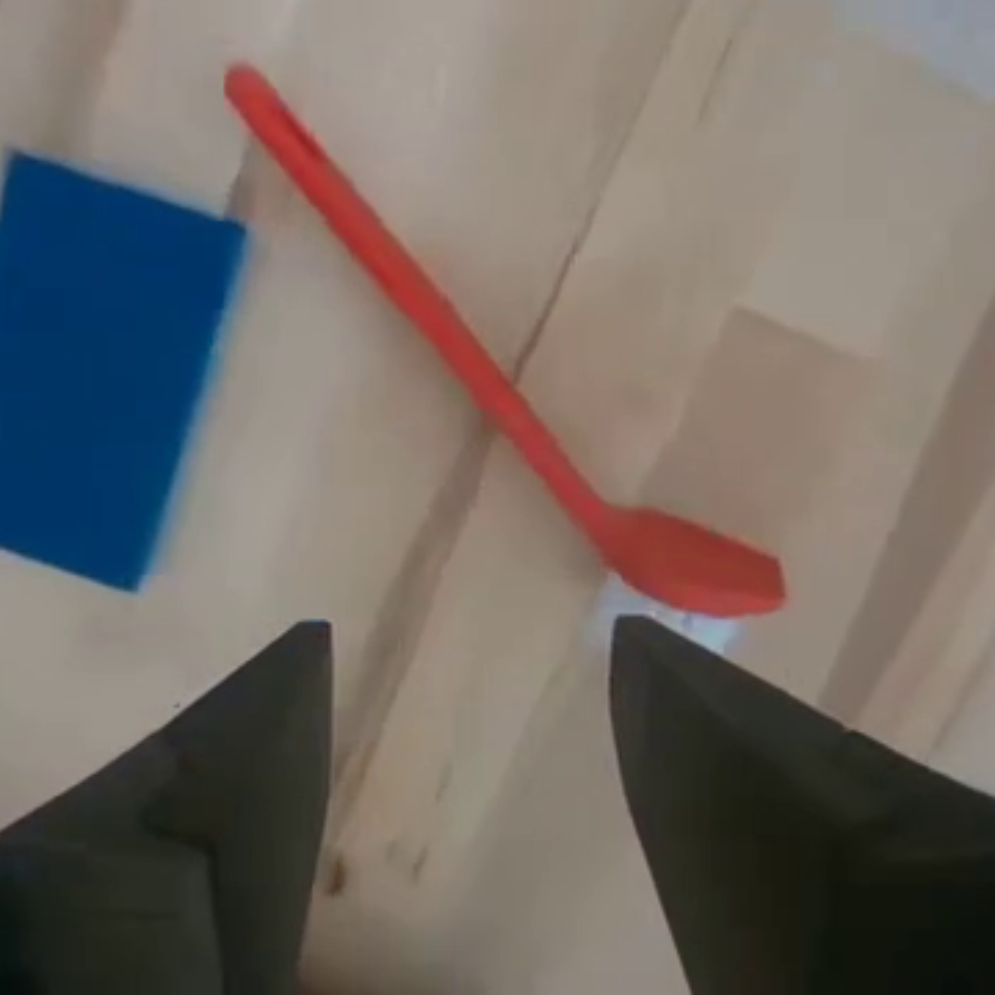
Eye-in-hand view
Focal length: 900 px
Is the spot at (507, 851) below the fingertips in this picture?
Yes.
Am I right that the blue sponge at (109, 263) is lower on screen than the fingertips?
No.
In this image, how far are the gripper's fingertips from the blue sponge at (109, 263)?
The blue sponge at (109, 263) sits 0.168 m from the gripper's fingertips.
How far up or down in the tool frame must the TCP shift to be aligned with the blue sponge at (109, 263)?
The up/down move of the end effector in its own frame that lines it up with the blue sponge at (109, 263) is 0.033 m up.
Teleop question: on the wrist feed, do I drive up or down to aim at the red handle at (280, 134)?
For the fingers to point right at the red handle at (280, 134), the wrist-cam view says move up.
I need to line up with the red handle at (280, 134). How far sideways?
The sideways correction needed to align the end effector with the red handle at (280, 134) is 0.040 m to the left.
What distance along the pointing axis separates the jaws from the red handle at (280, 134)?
The remaining forward travel before the fingers are even with the red handle at (280, 134) is 0.153 m.
